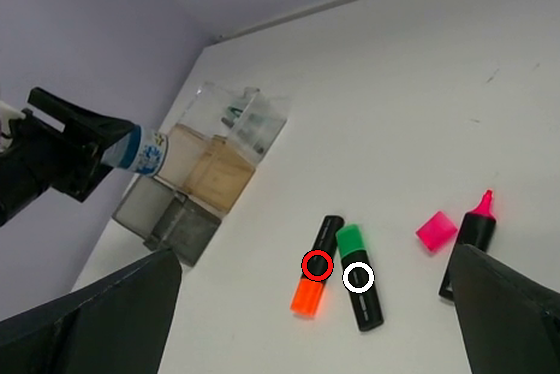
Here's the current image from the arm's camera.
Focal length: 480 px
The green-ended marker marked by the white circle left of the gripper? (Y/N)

N

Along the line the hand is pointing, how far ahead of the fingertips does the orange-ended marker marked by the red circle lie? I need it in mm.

168 mm

